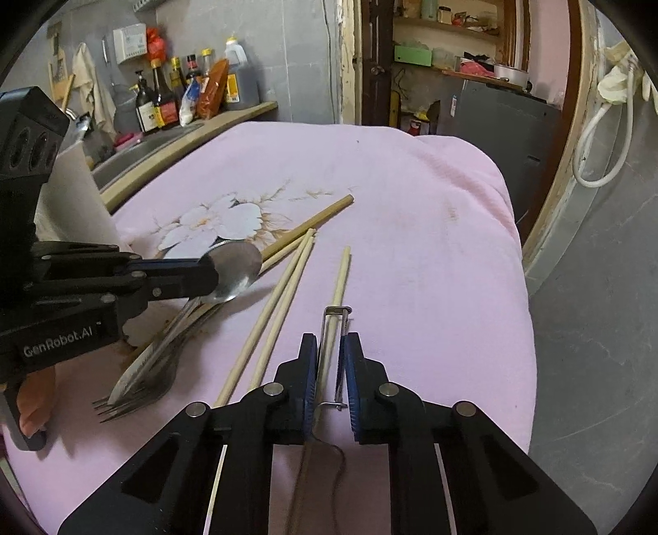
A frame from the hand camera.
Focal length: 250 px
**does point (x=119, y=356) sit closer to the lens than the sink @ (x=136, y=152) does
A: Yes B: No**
A: Yes

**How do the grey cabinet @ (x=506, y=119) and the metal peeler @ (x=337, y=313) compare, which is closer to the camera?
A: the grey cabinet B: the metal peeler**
B: the metal peeler

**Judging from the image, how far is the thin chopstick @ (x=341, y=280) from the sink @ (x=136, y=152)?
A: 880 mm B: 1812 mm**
A: 880 mm

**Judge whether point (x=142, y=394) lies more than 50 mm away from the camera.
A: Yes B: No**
A: Yes

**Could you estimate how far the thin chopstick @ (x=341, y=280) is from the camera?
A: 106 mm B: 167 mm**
B: 167 mm

